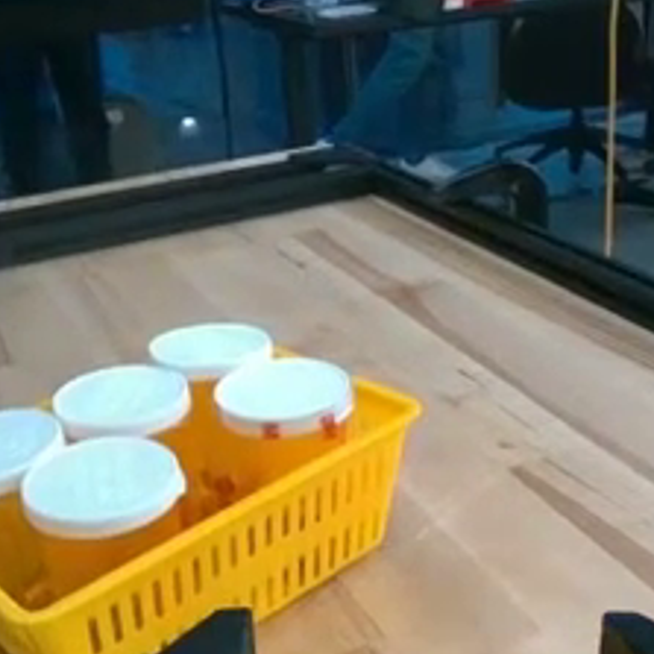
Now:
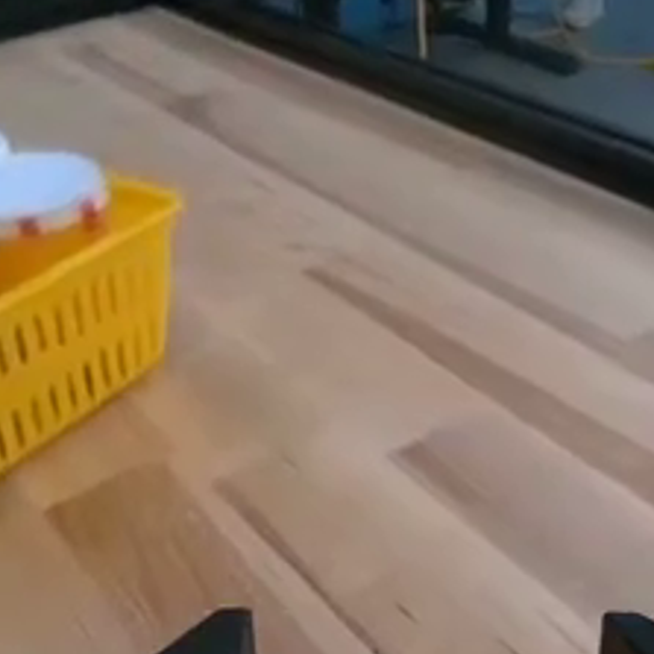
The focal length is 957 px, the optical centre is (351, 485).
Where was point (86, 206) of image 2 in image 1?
[335, 415]
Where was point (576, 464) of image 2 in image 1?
out of view
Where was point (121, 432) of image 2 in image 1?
[336, 614]
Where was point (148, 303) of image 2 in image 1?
[373, 498]
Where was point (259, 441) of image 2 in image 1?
[466, 639]
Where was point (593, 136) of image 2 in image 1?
out of view
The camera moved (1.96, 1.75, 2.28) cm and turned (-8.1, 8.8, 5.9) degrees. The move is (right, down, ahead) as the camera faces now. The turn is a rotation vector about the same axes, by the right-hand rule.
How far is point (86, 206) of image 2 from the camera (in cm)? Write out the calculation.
In image 1: (335, 415)
Lens distortion: small
With the camera's turn undone = (335, 415) rotated by (8.1, -8.8, -5.9) degrees = (170, 284)
Disparity in x = 170 - 86 = 84 px
Pixels from centre = 170 - 351 = -181 px
Depth = (focal length × move right - pixels from centre × move ahead) / disparity = (957 × 1.96 - (-181) × 2.28) / 84 = (1875.72 - (-412.68)) / 84 = 2288.4 / 84 = 27.2 cm
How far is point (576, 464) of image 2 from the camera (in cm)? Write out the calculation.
In image 1: out of view, so can't triangulate
Depth by eye ≈ 27.4 cm
